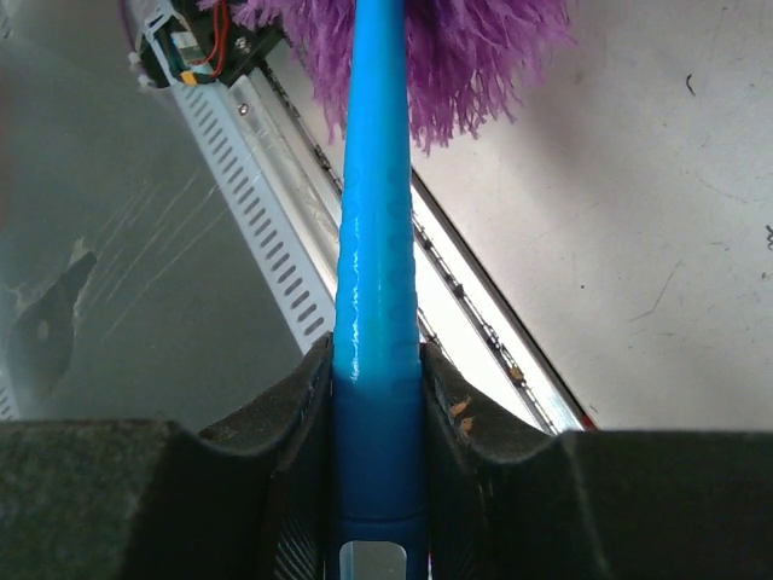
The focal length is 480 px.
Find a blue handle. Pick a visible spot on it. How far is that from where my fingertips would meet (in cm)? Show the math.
Where the fingertips would meet: at (380, 350), depth: about 14.9 cm
Blue handle: at (377, 365), depth: about 10.5 cm
Forward = object depth - fingertip depth = 10.5 - 14.9 = -4.4 cm
Right of the fingertips: about 0.0 cm
Down from the fingertips: about -0.2 cm
Distance = sqrt(forward^2 + right^2 + down^2) = sqrt((-4.4)^2 + 0.0^2 + (-0.2)^2) = 4.4 cm
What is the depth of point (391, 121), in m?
0.12
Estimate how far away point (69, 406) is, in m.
0.44
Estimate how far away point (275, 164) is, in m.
0.35
